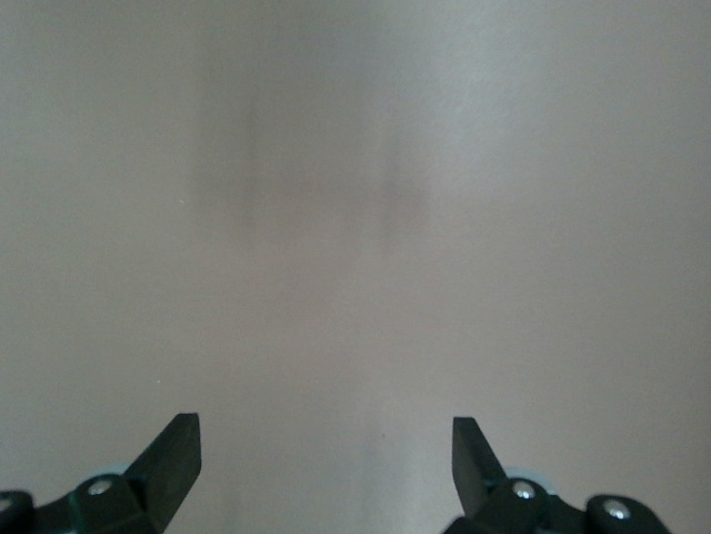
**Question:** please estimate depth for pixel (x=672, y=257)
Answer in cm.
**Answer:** I'd say 27.7 cm.

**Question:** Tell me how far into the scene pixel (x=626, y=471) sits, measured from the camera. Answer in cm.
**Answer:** I'd estimate 28.0 cm.

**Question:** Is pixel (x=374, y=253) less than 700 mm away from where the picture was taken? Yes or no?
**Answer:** yes

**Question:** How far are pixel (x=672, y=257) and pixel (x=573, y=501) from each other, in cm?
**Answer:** Close to 17.3 cm.

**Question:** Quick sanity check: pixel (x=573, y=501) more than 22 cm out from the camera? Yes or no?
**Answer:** yes

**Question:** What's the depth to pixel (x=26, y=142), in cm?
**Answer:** That's 31.1 cm.

